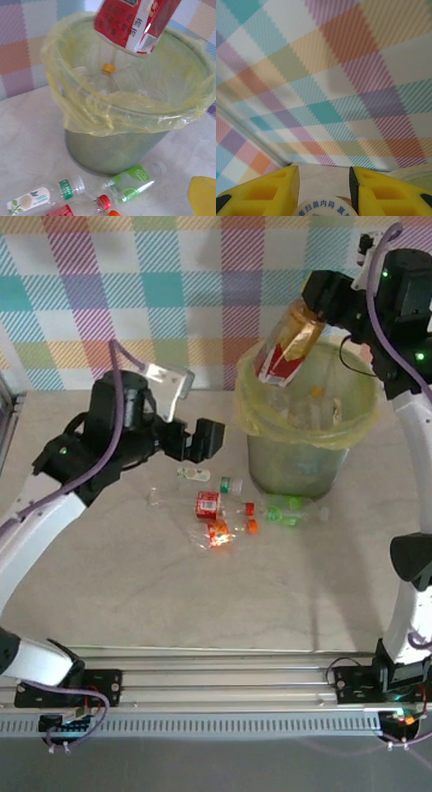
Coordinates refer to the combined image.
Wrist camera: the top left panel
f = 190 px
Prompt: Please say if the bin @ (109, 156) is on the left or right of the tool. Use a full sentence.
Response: To grasp the bin @ (109, 156), the jaws have to slide right.

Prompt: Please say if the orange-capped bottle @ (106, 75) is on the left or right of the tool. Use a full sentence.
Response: Measured against the claw, the orange-capped bottle @ (106, 75) lies right.

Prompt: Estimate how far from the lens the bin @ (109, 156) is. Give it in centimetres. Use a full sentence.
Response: The camera's distance to the bin @ (109, 156) comes out to 36.2 cm.

